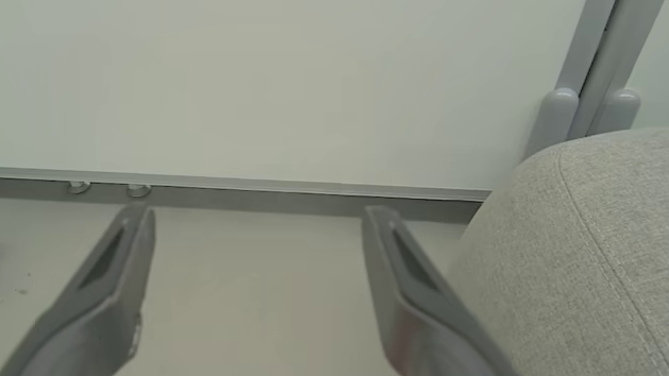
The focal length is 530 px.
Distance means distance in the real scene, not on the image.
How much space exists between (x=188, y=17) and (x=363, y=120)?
248 mm

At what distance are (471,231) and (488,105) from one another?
0.265 metres

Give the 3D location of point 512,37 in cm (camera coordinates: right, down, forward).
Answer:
(19.2, -16.5, 61.0)

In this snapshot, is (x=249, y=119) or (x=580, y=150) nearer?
(x=580, y=150)

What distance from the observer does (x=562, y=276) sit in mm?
326

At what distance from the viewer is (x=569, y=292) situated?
0.316 m

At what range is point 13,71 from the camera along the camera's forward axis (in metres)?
0.610

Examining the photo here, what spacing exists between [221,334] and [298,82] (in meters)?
0.320

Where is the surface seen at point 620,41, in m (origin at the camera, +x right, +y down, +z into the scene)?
(0.306, -0.159, 0.618)

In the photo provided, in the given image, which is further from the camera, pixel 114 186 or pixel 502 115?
pixel 114 186

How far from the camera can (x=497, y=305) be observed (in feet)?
1.200

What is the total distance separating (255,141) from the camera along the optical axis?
27.06 inches

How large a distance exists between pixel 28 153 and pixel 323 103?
0.432 m

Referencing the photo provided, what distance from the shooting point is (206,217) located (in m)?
0.779

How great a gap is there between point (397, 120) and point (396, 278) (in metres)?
0.594

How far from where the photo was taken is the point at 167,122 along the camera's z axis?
666 mm

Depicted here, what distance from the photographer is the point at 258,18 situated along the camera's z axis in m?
0.583

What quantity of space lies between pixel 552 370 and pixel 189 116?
1.656 ft

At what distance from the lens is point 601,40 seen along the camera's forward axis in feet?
2.061

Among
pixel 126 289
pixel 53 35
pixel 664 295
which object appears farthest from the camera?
pixel 53 35

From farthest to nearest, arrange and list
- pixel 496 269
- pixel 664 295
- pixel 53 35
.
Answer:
pixel 53 35 → pixel 496 269 → pixel 664 295

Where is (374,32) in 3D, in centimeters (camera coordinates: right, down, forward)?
(4.4, -17.5, 59.9)

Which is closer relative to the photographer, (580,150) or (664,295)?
(664,295)
